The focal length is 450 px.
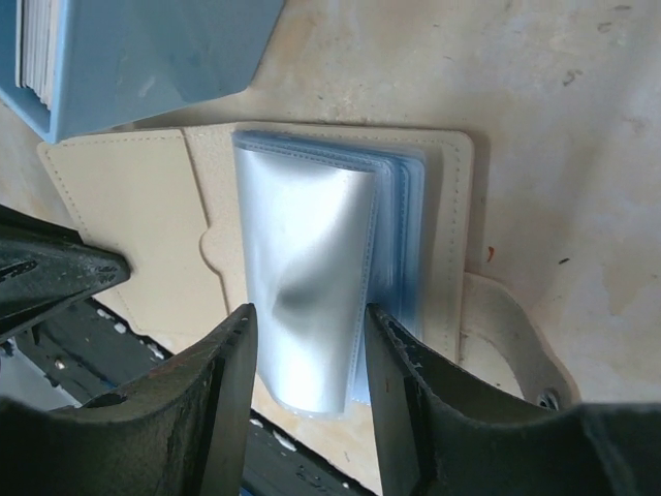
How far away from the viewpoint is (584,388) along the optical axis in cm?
12.9

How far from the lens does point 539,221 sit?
0.118 m

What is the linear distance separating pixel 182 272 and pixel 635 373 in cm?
17.1

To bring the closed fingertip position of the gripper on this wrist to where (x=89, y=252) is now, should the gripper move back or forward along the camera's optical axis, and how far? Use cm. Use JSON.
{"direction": "forward", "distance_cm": 3.6}

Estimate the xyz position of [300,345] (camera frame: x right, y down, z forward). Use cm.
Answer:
(-1.1, 3.4, 15.6)

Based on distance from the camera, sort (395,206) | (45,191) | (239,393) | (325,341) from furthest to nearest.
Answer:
(45,191), (325,341), (395,206), (239,393)

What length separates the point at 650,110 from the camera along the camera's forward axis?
0.320ft

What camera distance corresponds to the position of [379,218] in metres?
0.131

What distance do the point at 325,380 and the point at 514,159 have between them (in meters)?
0.096

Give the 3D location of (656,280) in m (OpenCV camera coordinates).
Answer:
(0.080, 0.008, 0.109)

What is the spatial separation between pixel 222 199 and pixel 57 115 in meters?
0.084

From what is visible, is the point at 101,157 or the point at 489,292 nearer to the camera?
the point at 489,292

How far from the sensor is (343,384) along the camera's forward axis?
162mm

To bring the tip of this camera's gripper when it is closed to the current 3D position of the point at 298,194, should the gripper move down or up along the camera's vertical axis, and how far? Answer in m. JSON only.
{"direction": "up", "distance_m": 0.038}

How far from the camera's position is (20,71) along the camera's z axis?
0.310 ft

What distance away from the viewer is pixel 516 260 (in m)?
0.126

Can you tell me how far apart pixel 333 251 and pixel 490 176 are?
5.0cm

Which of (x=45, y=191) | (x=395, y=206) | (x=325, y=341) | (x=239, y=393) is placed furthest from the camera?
(x=45, y=191)

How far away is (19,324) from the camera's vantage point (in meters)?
0.182

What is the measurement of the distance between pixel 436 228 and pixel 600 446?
0.343ft

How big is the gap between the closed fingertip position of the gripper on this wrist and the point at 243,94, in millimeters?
78

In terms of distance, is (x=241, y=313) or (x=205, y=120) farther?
(x=205, y=120)

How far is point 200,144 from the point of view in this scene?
0.168 meters

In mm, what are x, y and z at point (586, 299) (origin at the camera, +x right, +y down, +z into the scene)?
(68, 14, 120)

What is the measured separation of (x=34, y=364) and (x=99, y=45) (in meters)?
0.375

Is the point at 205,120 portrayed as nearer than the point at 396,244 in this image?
No

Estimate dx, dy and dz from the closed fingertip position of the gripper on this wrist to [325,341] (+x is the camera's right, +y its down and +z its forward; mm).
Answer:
(5, 10, 4)
